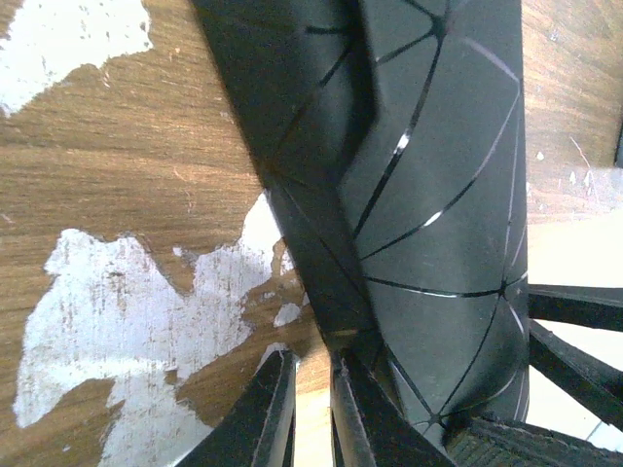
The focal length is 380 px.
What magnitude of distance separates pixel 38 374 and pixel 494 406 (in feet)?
0.32

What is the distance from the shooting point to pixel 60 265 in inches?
2.41

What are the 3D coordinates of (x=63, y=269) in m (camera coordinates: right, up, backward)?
(-0.040, -0.005, -0.062)

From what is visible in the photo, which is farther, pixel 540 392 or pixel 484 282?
pixel 540 392

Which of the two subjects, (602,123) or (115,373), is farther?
(602,123)

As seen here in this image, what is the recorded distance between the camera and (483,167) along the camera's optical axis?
0.229 ft

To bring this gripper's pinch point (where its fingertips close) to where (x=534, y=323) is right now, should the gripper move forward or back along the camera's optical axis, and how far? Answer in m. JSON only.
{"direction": "forward", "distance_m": 0.034}

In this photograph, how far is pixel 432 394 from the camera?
83 mm

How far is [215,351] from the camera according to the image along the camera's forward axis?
83 mm

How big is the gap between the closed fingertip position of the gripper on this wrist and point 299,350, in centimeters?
0.7

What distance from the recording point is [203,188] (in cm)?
7.4

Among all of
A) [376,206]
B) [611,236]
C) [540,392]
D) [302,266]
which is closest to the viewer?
[376,206]

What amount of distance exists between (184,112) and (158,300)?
35 mm

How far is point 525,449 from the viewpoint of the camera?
7.9 centimetres

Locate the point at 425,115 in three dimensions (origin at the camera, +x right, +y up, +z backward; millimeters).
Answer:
(18, 19, -60)

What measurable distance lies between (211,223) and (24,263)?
0.102 ft

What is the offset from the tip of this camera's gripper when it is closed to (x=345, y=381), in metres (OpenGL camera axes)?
(0.006, 0.006, 0.021)

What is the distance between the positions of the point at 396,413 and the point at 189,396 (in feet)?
0.15

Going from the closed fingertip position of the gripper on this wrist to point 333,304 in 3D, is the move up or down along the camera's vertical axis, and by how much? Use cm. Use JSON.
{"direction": "up", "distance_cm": 1.9}

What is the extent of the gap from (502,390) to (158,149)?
96 mm

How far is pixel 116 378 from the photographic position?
0.07 metres

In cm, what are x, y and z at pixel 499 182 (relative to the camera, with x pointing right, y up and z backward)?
(3.7, 1.1, -7.4)

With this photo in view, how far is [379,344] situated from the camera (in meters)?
0.08

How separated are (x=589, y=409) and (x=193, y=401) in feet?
0.42

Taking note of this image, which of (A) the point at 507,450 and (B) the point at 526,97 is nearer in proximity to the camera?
(A) the point at 507,450

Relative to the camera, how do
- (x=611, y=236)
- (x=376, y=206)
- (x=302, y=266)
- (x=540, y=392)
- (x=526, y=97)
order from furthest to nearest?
1. (x=611, y=236)
2. (x=540, y=392)
3. (x=526, y=97)
4. (x=302, y=266)
5. (x=376, y=206)

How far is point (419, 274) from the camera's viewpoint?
0.07 m
